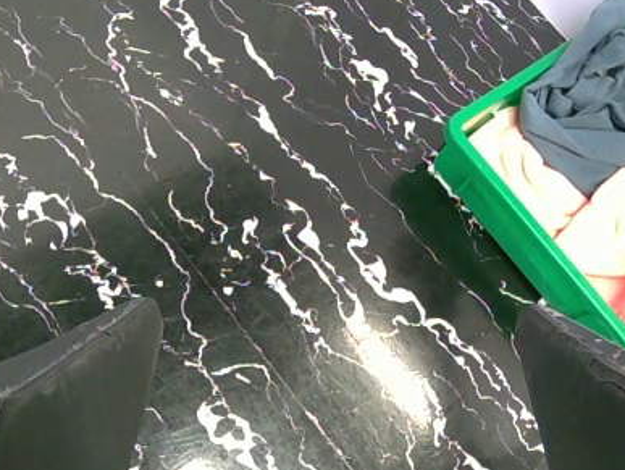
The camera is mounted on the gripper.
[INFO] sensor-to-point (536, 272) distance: 53.2 centimeters
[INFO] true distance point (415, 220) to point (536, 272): 11.4 centimeters
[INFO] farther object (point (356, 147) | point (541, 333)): point (356, 147)
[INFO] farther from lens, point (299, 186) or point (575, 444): point (299, 186)
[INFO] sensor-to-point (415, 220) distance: 54.1 centimeters
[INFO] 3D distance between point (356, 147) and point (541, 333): 43.0 centimeters
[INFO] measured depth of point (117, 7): 53.5 centimeters
